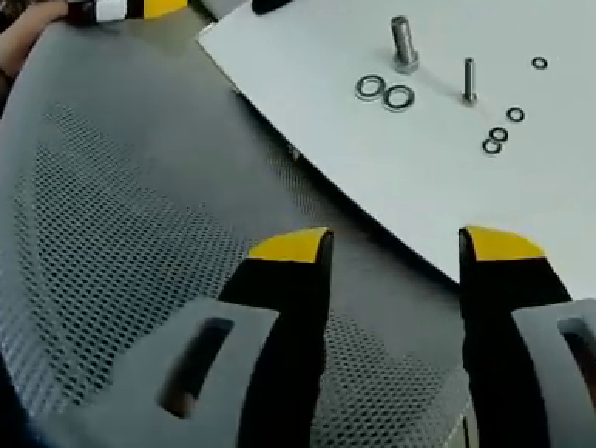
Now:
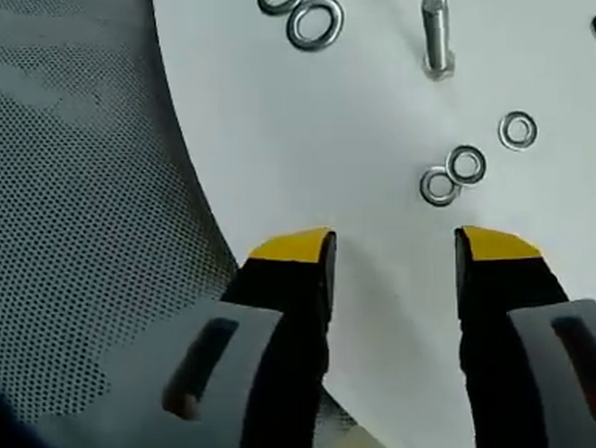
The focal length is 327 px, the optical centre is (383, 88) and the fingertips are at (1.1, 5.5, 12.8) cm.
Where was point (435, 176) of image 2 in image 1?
[485, 145]
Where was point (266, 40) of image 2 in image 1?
[369, 112]
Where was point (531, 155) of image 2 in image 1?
[527, 128]
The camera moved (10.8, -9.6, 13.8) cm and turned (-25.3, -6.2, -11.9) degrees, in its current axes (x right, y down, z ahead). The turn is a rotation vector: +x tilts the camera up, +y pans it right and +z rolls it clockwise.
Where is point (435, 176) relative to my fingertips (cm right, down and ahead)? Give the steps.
In image 1: (485, 145)
Lens distortion: small
With the camera's turn undone = (485, 145) rotated by (25.3, 6.2, 11.9) degrees = (527, 23)
Parallax in y = 23 - 176 = -153 px
Pixels from centre = 23 - 88 = -65 px
Depth = (focal length * move down - pixels from centre * move ahead) / parallax = (327 * (-9.6) - (-65) * 13.8) / (-153) = (-3139.2 - (-897)) / (-153) = -2242.2 / (-153) = 14.7 cm
Right of the camera ~ 2.4 cm
Down from the camera ~ 4.1 cm
From the fingertips = (right, down, depth) - fingertips = (2.4, 4.1, 14.7) - (1.1, 5.5, 12.8) = (1.3, -1.4, 1.9) cm
Between the fingers? no
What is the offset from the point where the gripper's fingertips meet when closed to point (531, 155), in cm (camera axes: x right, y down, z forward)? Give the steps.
In image 1: (527, 128)
Lens distortion: large, but it mostly cancels out here
With the camera's turn undone = (527, 128) rotated by (25.3, 6.2, 11.9) degrees = (579, 15)
Parallax in y = 15 - 155 = -140 px
Pixels from centre = 15 - 88 = -73 px
Depth = (focal length * move down - pixels from centre * move ahead) / parallax = (327 * (-9.6) - (-73) * 13.8) / (-140) = (-3139.2 - (-1007.4)) / (-140) = -2131.8 / (-140) = 15.2 cm
Right of the camera ~ 7.6 cm
Down from the camera ~ 3.4 cm
From the fingertips = (right, down, depth) - fingertips = (7.6, 3.4, 15.2) - (1.1, 5.5, 12.8) = (6.5, -2.1, 2.4) cm
Between the fingers? no
